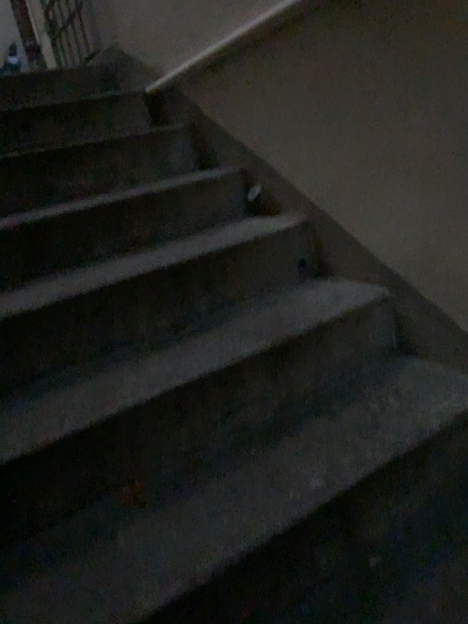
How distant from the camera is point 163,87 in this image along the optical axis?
225cm

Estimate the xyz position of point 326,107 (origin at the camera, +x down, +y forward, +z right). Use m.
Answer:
(-0.54, 1.42, 0.25)

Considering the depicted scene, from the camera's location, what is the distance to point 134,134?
6.66 feet

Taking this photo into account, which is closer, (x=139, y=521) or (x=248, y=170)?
(x=139, y=521)

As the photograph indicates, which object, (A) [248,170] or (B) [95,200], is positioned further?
(A) [248,170]

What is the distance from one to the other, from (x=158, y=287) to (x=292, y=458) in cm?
59

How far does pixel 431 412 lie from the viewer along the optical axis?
1.14 m

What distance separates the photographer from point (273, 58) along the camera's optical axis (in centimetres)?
155

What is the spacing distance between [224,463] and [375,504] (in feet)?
1.05

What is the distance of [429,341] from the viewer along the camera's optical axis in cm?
135

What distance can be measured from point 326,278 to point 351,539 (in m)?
0.80

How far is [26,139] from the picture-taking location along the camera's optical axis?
6.37 feet

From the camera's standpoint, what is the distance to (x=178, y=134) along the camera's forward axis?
6.79ft

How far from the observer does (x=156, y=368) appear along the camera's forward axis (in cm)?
118

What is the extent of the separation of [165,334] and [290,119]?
2.46 feet

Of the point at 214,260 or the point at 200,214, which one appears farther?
the point at 200,214

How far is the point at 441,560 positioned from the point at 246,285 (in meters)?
0.87

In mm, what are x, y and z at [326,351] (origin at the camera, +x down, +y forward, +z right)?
(119, 1354, 243)

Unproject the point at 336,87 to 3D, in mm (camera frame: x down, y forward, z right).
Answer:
(-566, 1359, 270)

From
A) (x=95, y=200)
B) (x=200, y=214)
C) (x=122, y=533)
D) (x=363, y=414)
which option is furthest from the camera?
(x=200, y=214)

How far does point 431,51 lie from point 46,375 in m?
1.13

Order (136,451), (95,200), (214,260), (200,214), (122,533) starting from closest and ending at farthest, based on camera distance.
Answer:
(122,533) < (136,451) < (214,260) < (95,200) < (200,214)

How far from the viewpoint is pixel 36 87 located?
7.44 feet
